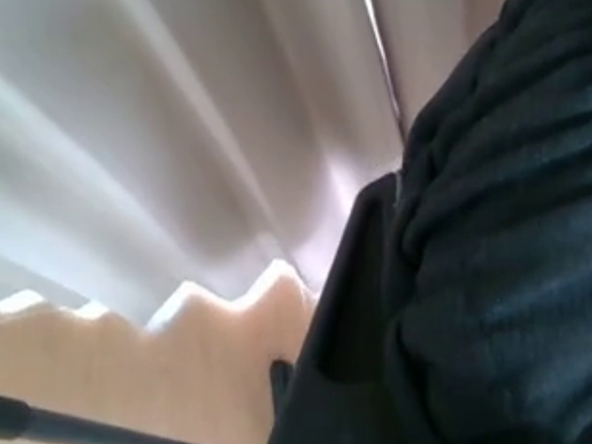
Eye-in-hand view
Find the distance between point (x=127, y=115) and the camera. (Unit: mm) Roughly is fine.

Roughly 885 millimeters

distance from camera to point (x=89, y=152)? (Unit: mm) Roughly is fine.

Roughly 953 millimeters

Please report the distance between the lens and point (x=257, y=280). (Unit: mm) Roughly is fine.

Roughly 1380 millimeters

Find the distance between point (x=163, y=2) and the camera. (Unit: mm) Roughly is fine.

Roughly 712 millimeters

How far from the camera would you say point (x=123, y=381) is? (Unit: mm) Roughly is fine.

Roughly 1361 millimeters

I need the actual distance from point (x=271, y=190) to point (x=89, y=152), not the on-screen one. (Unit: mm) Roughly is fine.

Roughly 278 millimeters

